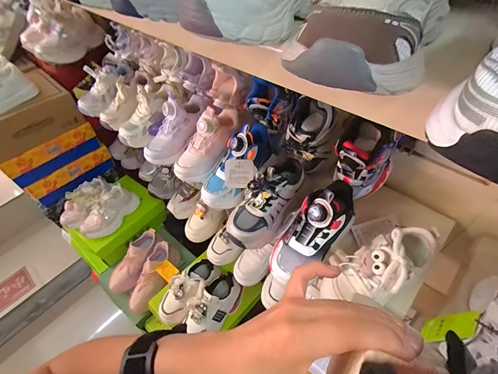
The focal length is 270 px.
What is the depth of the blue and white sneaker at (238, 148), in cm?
51.6
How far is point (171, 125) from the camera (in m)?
0.554
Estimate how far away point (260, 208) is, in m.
0.429
